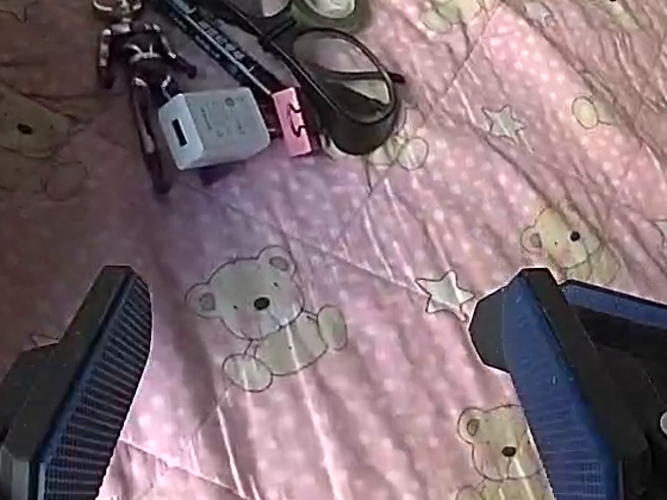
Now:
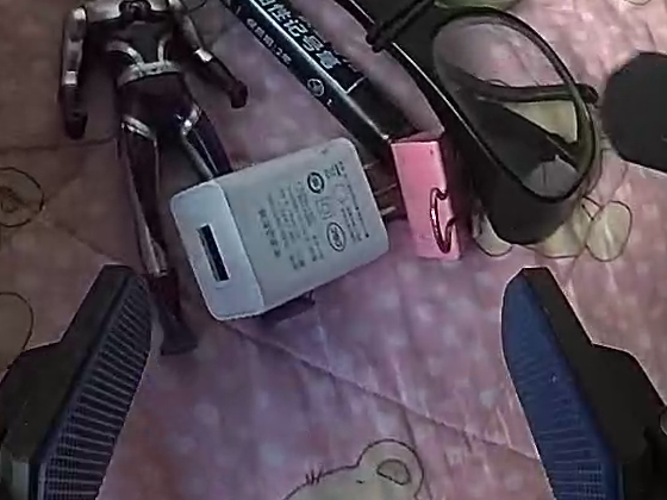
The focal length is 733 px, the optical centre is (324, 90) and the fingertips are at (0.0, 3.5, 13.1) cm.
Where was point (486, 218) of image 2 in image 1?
[330, 138]
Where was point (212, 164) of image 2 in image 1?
[179, 94]
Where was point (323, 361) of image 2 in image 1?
[237, 204]
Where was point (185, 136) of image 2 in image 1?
[164, 89]
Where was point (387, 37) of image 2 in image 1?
[270, 41]
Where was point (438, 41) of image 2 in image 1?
[299, 43]
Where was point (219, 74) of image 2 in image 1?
[181, 64]
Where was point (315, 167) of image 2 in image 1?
[229, 96]
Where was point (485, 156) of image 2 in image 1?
[330, 107]
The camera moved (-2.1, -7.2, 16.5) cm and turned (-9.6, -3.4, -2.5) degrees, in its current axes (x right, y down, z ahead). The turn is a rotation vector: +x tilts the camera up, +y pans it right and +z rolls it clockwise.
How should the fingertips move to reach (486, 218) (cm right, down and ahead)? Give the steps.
Match in image 1: (330, 138)
Lens distortion: small
Corrected for the turn = (330, 138) rotated by (9.6, 3.4, 2.5) degrees = (374, 16)
Shift in y = 16 - 218 = -202 px
Pixels from centre = 16 - 90 = -74 px
Depth = (focal length × move down - pixels from centre × move ahead) / shift = (733 × (-7.2) - (-74) × 16.5) / (-202) = (-5277.6 - (-1221)) / (-202) = -4056.6 / (-202) = 20.1 cm
Right of the camera ≈ 4.6 cm
Down from the camera ≈ 3.6 cm
From the fingertips = (right, down, depth) - fingertips = (4.6, 3.6, 20.1) - (0.0, 3.5, 13.1) = (4.6, 0.1, 7.0) cm
Between the fingers? no
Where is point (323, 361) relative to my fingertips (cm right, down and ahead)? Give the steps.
Match in image 1: (237, 204)
Lens distortion: small
Corrected for the turn = (237, 204) rotated by (9.6, 3.4, 2.5) degrees = (280, 77)
Shift in y = 77 - 361 = -284 px
Pixels from centre = 77 - 90 = -13 px
Depth = (focal length × move down - pixels from centre × move ahead) / shift = (733 × (-7.2) - (-13) × 16.5) / (-284) = (-5277.6 - (-214.5)) / (-284) = -5063.1 / (-284) = 17.8 cm
Right of the camera ≈ 0.0 cm
Down from the camera ≈ 7.0 cm
From the fingertips = (right, down, depth) - fingertips = (0.0, 7.0, 17.8) - (0.0, 3.5, 13.1) = (0.0, 3.5, 4.7) cm
Between the fingers? no
